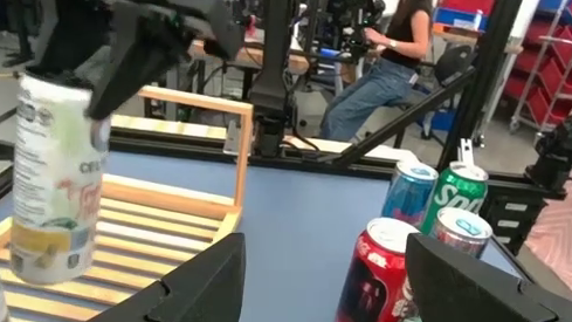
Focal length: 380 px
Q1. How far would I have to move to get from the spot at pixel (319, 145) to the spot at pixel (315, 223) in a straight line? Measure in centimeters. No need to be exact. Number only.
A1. 26

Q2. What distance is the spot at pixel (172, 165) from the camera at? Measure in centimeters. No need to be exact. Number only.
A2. 66

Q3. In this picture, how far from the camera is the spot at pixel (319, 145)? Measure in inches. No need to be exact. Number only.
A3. 31

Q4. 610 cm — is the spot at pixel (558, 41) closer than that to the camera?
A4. Yes.

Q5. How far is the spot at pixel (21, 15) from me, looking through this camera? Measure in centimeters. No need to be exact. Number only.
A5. 341

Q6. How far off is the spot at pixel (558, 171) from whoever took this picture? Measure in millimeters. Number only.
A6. 718

